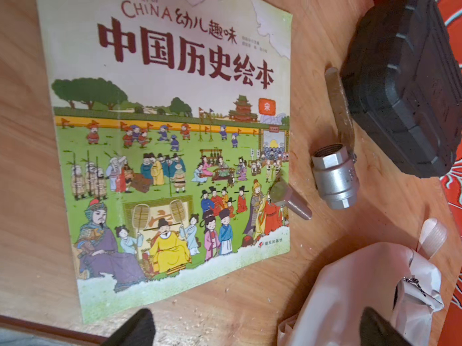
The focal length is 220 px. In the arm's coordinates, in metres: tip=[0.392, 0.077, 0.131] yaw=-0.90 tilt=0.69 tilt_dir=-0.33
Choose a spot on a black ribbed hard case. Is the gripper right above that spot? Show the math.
Black ribbed hard case: at (404, 87)
Where the gripper would land: (175, 246)
Offset right in the image: about 0.224 m
Offset up in the image: about 0.138 m
Image right, in the arm's axes = (cos(yaw), sin(yaw)) = (cos(-0.90), sin(-0.90)) = (0.622, -0.783)
Image up, in the arm's axes = (-sin(yaw), cos(yaw)) = (0.783, 0.622)
Move = offset right * image right + offset up * image up = 0.224 * (0.622, -0.783) + 0.138 * (0.783, 0.622) = (0.247, -0.090) m
Target = tip + move = (0.392, 0.077) + (0.247, -0.090) = (0.639, -0.013) m
Length of the move = sqrt(0.247^2 + (-0.090)^2) = 0.263 m
Lined up (within 0.02 m)? 0.263 >= 0.02, so no
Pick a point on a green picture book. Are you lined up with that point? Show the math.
Green picture book: at (172, 156)
Where the gripper would land: (175, 246)
Offset right in the image: about -0.001 m
Offset up in the image: about 0.068 m
Image right, in the arm's axes = (cos(yaw), sin(yaw)) = (cos(-0.90), sin(-0.90)) = (0.622, -0.783)
Image up, in the arm's axes = (-sin(yaw), cos(yaw)) = (0.783, 0.622)
Move = offset right * image right + offset up * image up = -0.001 * (0.622, -0.783) + 0.068 * (0.783, 0.622) = (0.053, 0.043) m
Target = tip + move = (0.392, 0.077) + (0.053, 0.043) = (0.445, 0.120) m
Length of the move = sqrt(0.053^2 + 0.043^2) = 0.068 m
Lined up (within 0.02 m)? 0.068 >= 0.02, so no
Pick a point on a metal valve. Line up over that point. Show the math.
Metal valve: at (335, 176)
Where the gripper would land: (175, 246)
Offset right in the image: about 0.160 m
Offset up in the image: about 0.048 m
Image right, in the arm's axes = (cos(yaw), sin(yaw)) = (cos(-0.90), sin(-0.90)) = (0.622, -0.783)
Image up, in the arm's axes = (-sin(yaw), cos(yaw)) = (0.783, 0.622)
Move = offset right * image right + offset up * image up = 0.160 * (0.622, -0.783) + 0.048 * (0.783, 0.622) = (0.137, -0.095) m
Target = tip + move = (0.392, 0.077) + (0.137, -0.095) = (0.529, -0.018) m
Length of the move = sqrt(0.137^2 + (-0.095)^2) = 0.167 m
Lined up before the move (within 0.02 m)? 0.167 >= 0.02, so no
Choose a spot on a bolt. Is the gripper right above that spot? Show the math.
Bolt: at (293, 200)
Where the gripper would land: (175, 246)
Offset right in the image: about 0.123 m
Offset up in the image: about 0.025 m
Image right, in the arm's axes = (cos(yaw), sin(yaw)) = (cos(-0.90), sin(-0.90)) = (0.622, -0.783)
Image up, in the arm's axes = (-sin(yaw), cos(yaw)) = (0.783, 0.622)
Move = offset right * image right + offset up * image up = 0.123 * (0.622, -0.783) + 0.025 * (0.783, 0.622) = (0.096, -0.081) m
Target = tip + move = (0.392, 0.077) + (0.096, -0.081) = (0.488, -0.004) m
Length of the move = sqrt(0.096^2 + (-0.081)^2) = 0.126 m
Lined up (within 0.02 m)? 0.126 >= 0.02, so no
